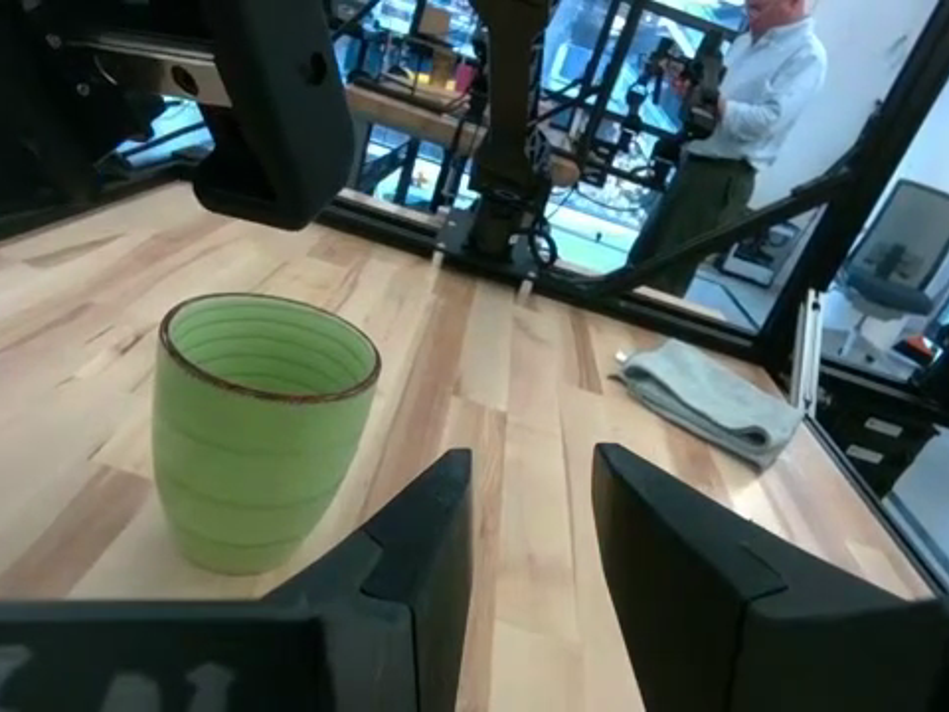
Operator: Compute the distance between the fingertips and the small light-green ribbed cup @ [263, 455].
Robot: 15.7 cm
